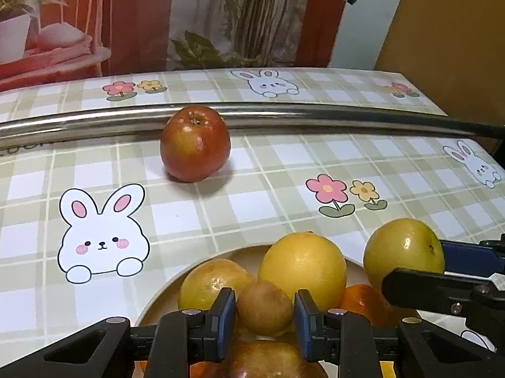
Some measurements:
The tabletop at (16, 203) lies at a distance from the metal pole at (315, 113) of about 12 in.
The camera depth at the small brown fruit is 6 in.
The red apple is roughly 2 in across.
Of the bowl and the tabletop, the lower depth value goes to the bowl.
